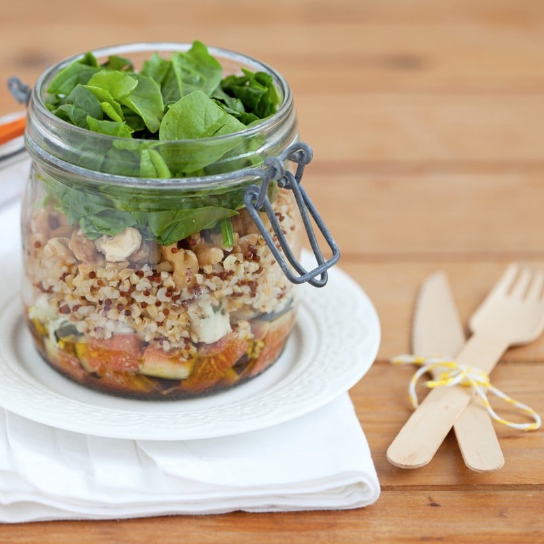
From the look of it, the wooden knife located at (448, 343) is 64.2 cm from the camera.
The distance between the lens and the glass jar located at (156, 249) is 54.8 cm.
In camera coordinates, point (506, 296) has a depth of 67.6 cm.
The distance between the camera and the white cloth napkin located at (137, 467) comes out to 54.8 cm.
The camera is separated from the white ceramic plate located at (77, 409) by 55.7 cm.
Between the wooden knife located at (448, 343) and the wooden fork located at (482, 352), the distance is 1.7 cm.
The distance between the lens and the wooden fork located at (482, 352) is 63.2 cm.
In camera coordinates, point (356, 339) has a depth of 60.4 cm.
